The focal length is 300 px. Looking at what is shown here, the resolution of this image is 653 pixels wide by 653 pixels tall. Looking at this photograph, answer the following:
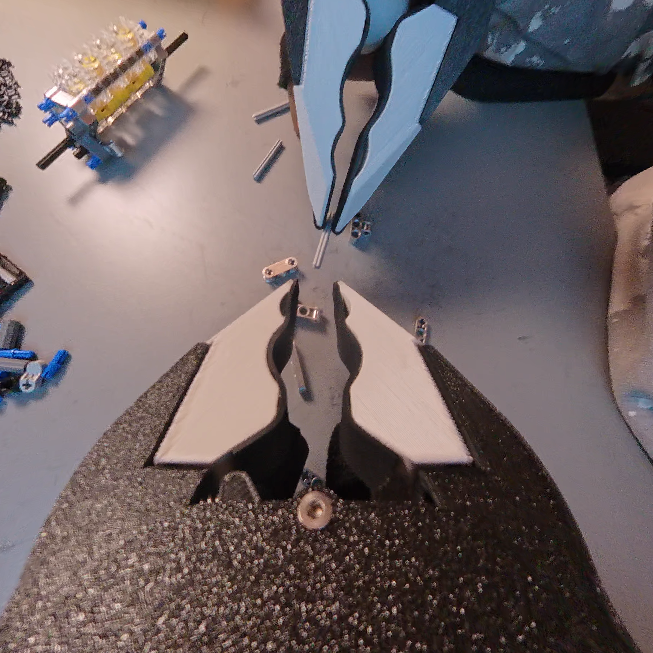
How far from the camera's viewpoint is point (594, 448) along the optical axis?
19.1 centimetres

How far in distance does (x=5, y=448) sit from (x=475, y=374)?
262 millimetres

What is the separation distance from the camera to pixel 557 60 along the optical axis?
25.2 cm

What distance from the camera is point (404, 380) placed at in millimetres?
85

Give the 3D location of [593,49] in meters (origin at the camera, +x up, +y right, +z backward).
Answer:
(0.225, 0.214, -0.242)

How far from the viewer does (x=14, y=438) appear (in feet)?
0.505

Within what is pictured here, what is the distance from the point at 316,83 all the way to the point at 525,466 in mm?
163

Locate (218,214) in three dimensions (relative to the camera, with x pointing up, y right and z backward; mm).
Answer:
(78, -75, -205)

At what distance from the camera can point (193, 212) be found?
20.3 centimetres

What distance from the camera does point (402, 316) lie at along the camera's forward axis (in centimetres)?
20.1

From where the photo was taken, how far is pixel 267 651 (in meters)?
0.039

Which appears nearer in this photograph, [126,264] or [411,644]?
[411,644]

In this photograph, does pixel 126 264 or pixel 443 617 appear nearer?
pixel 443 617

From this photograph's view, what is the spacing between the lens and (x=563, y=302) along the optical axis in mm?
218

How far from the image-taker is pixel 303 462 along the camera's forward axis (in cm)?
16.9

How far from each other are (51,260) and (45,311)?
1.32 inches

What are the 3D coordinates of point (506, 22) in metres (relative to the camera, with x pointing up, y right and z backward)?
(0.234, 0.137, -0.229)

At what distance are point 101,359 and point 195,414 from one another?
0.137m

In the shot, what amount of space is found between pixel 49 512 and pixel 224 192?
205 millimetres

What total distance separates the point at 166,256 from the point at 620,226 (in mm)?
342
